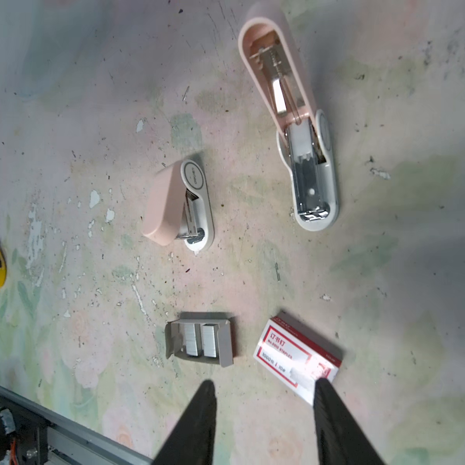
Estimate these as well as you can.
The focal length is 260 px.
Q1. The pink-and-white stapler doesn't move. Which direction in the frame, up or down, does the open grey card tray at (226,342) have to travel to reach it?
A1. Up

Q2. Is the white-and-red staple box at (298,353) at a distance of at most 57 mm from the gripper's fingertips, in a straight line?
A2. No

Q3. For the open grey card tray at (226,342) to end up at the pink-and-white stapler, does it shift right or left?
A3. Right

